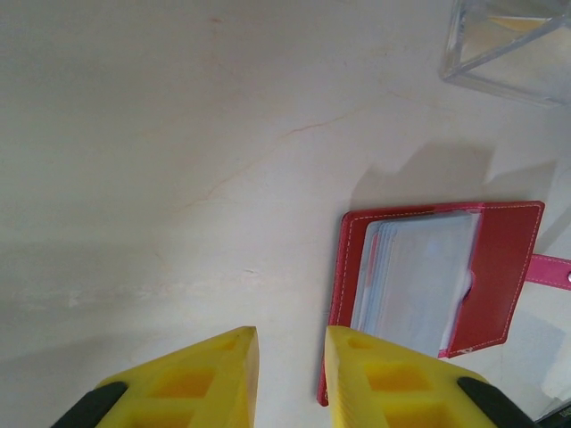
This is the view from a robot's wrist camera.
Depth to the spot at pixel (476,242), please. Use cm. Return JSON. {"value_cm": 20.4}
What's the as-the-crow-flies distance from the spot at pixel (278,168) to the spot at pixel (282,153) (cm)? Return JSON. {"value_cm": 0.6}
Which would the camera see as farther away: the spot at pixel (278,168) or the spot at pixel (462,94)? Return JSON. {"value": "spot at pixel (462,94)"}
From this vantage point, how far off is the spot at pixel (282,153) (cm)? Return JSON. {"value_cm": 13.3}
